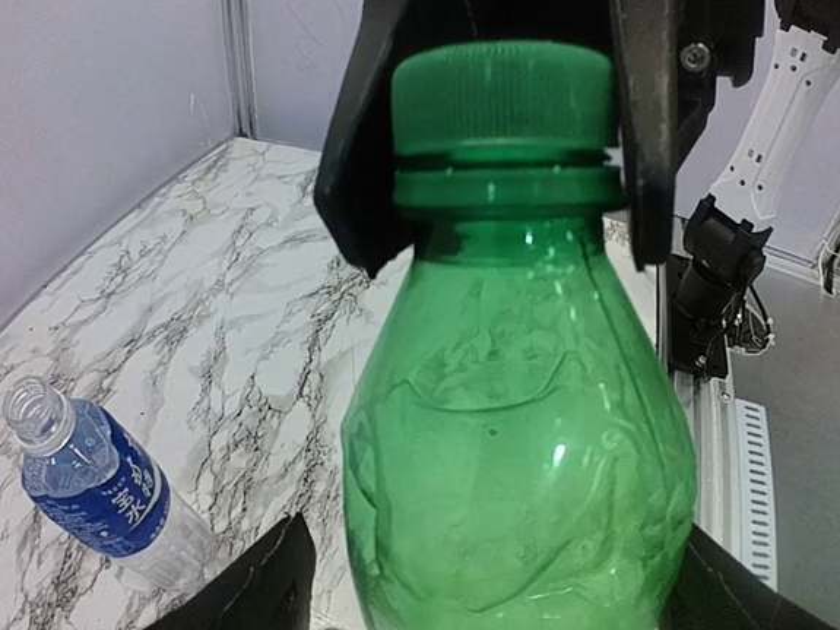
Someone ordered these by distance from the lens, farthest first: the blue-label bottle seen at 91,480, then the cap seen at 504,97. Is that correct or wrong?
(A) correct
(B) wrong
(A) correct

To place a cup beside the blue-label bottle seen at 91,480 on the side away from the cap seen at 504,97, should it go right or left of the blue-label bottle seen at 91,480 in the image?
(A) right
(B) left
(B) left

If a wiper moved rightward across the whole photo, which would it pass later, the cap seen at 504,97 or the blue-label bottle seen at 91,480?
(A) the blue-label bottle
(B) the cap
(B) the cap

